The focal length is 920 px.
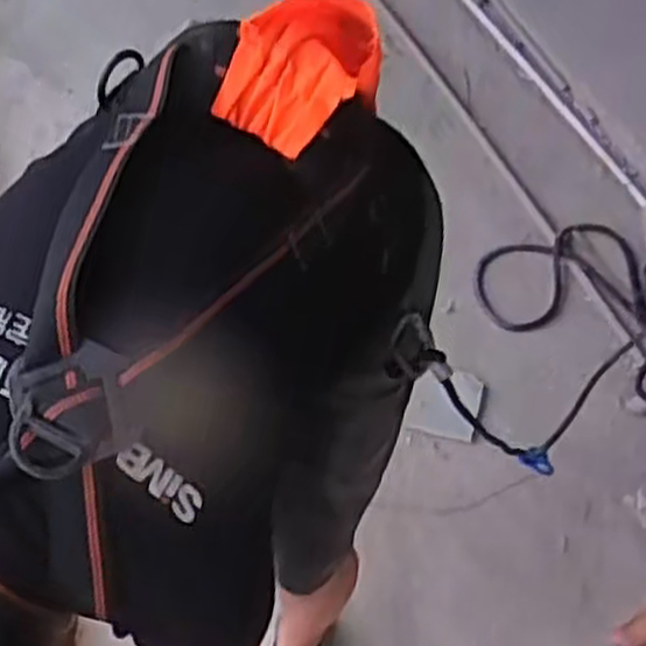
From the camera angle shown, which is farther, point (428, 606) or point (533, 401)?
point (533, 401)

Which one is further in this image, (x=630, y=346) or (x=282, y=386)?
(x=630, y=346)

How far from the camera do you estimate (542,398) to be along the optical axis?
1667 mm

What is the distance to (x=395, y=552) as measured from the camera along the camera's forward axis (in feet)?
5.184

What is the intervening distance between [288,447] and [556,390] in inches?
31.77

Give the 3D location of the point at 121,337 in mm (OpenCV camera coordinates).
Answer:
(-202, 15, 917)

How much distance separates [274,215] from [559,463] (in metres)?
0.971

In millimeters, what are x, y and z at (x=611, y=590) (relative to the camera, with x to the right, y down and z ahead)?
(458, 427, 1497)

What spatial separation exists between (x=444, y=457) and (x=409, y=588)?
0.236m

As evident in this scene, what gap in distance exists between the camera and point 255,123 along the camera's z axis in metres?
0.792

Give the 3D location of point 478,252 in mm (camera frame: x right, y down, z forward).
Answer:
(297, -135, 1808)

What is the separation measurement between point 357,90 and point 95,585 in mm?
454

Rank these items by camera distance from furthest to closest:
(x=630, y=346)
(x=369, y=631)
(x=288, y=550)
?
(x=630, y=346), (x=369, y=631), (x=288, y=550)

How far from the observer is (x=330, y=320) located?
3.083 ft

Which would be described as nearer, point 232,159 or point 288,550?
point 232,159

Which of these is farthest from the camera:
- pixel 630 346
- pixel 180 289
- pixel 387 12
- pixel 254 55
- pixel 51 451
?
pixel 387 12

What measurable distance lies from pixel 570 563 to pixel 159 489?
100.8 cm

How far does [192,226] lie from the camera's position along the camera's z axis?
0.841 metres

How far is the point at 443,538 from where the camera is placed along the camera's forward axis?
158.6cm

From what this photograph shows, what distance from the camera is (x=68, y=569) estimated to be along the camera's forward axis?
0.700 m

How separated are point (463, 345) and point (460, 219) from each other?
10.73 inches

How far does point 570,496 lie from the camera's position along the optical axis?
5.214 feet

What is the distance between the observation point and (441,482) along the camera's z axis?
1.630 m
